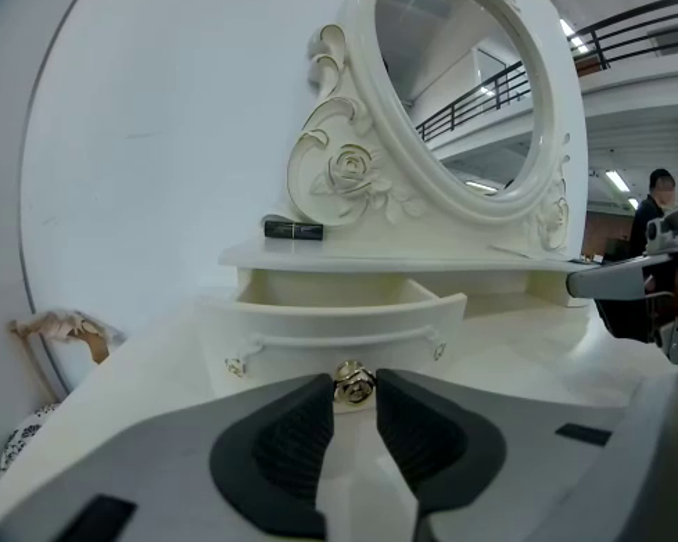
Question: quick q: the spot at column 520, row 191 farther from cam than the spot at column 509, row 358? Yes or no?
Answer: yes

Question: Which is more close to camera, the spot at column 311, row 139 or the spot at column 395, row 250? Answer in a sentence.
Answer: Looking at the spot at column 311, row 139 and the spot at column 395, row 250, what sits nearer the lens is the spot at column 311, row 139.

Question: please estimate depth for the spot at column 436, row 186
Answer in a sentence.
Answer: From the viewpoint of this photo, the spot at column 436, row 186 is 27.8 cm away.

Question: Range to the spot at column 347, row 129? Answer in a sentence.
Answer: The estimated depth of the spot at column 347, row 129 from the camera is 25.0 cm.

